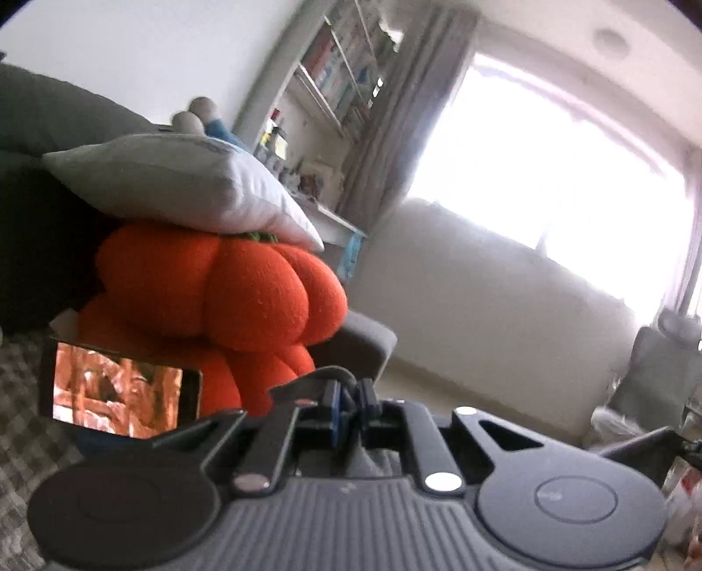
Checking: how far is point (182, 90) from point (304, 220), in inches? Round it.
It comes to 28 inches.

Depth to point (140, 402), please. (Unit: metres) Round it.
Maybe 0.25 metres.

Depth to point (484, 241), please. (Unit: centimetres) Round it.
198 centimetres or so.

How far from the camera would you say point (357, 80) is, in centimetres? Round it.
Roughly 154 centimetres.

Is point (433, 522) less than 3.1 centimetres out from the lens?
no

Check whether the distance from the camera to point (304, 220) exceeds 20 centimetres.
yes

